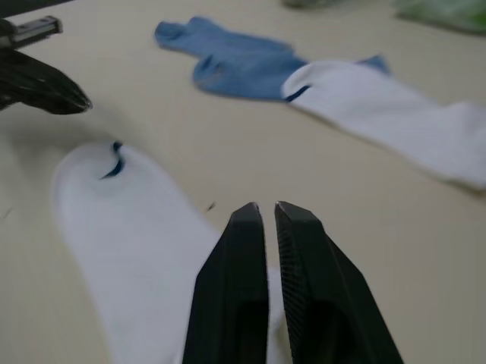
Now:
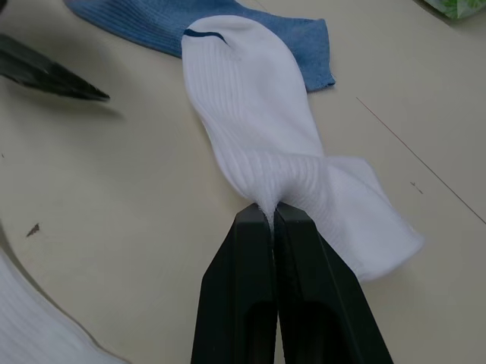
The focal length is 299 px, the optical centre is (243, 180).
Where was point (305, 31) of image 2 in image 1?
[365, 60]
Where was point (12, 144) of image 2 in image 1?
[181, 157]
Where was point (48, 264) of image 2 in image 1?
[219, 220]
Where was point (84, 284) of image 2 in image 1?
hidden
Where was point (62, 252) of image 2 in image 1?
[227, 213]
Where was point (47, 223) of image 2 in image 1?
[213, 197]
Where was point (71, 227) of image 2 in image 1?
[228, 198]
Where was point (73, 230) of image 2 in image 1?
[230, 200]
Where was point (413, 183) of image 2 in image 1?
out of view
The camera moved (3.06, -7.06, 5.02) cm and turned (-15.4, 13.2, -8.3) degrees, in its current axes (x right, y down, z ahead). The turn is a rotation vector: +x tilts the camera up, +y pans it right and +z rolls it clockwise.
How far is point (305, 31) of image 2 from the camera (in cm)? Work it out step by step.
Match in image 1: (365, 60)
Lens distortion: small
Corrected for the turn = (365, 60) rotated by (15.4, -13.2, 8.3) degrees = (325, -16)
Shift in y = -16 - 31 = -47 px
Pixels from centre = -16 - 180 = -196 px
Depth = (focal length · move down - pixels from centre · move ahead) / shift = (299 · (-7.06) - (-196) · 5.02) / (-47) = (-2110.94 - (-983.92)) / (-47) = -1127.02 / (-47) = 24.0 cm
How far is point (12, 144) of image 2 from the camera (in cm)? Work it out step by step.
Match in image 1: (181, 157)
Lens distortion: small
Corrected for the turn = (181, 157) rotated by (15.4, -13.2, 8.3) degrees = (108, 51)
Shift in x = 108 - 12 = 96 px
Pixels from centre = 108 - 243 = -135 px
Depth = (focal length · move right - pixels from centre · move ahead) / shift = (299 · 3.06 - (-135) · 5.02) / 96 = (914.94 - (-677.7)) / 96 = 1592.64 / 96 = 16.6 cm
